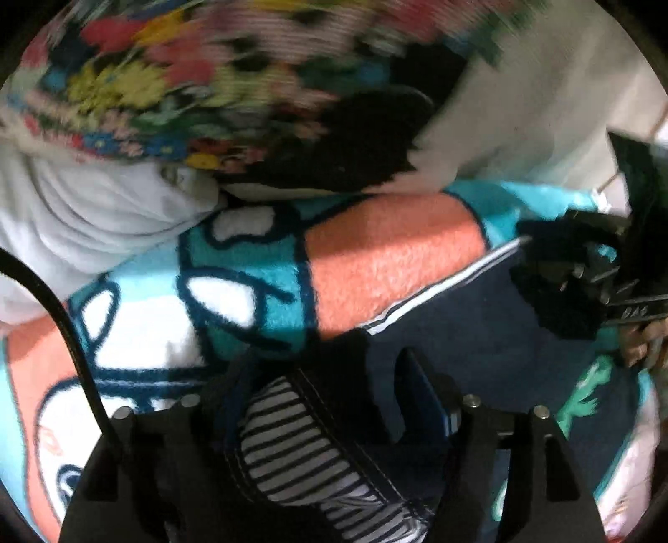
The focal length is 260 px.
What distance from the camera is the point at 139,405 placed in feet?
0.310

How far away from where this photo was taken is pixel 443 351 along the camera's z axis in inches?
4.97

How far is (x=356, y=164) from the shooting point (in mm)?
102

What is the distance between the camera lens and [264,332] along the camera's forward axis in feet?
0.394

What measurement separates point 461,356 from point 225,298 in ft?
0.431

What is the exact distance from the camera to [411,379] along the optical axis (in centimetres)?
9.4

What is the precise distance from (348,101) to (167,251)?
0.413 ft

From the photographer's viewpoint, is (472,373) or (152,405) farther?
(472,373)

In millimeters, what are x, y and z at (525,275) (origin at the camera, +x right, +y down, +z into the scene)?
(136, -4, 144)

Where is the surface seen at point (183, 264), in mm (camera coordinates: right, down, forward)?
(-84, -9, 127)

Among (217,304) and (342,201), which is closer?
(217,304)

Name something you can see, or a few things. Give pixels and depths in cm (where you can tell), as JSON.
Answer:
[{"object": "fuzzy fleece blanket", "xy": [393, 259], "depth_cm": 14.4}, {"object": "floral pillow", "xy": [175, 79]}, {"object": "white cushion", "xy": [84, 226]}, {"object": "pants", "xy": [468, 334], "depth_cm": 13.1}]

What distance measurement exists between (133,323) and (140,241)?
1.85 inches

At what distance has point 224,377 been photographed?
0.084 meters

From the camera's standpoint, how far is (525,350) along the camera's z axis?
129 millimetres

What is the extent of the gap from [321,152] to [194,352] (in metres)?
0.109

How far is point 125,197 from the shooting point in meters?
0.088
